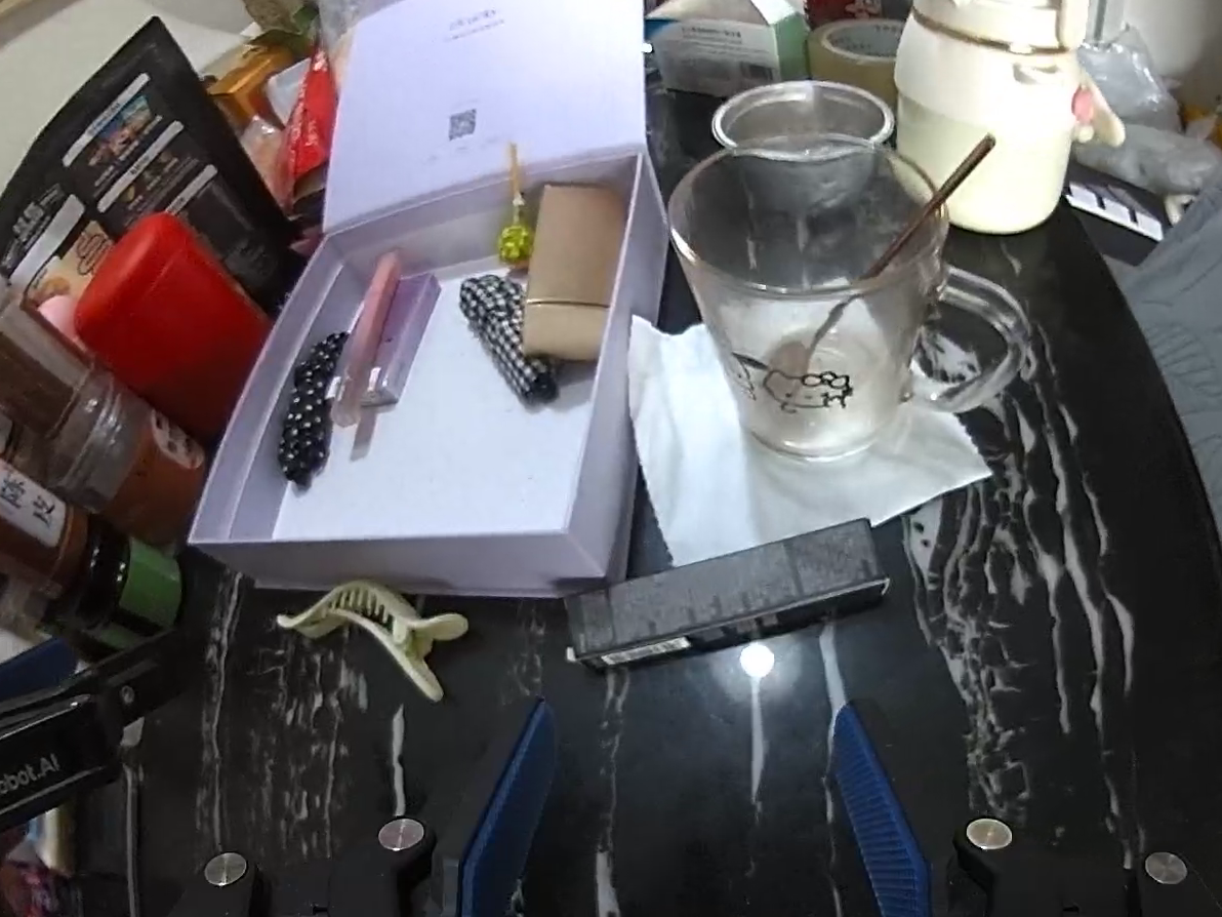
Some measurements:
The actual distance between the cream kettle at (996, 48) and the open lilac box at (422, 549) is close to 31.7 cm.
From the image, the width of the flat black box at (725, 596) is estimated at 3.3 cm.
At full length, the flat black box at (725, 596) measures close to 11.4 cm.
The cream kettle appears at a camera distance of 18.6 cm.
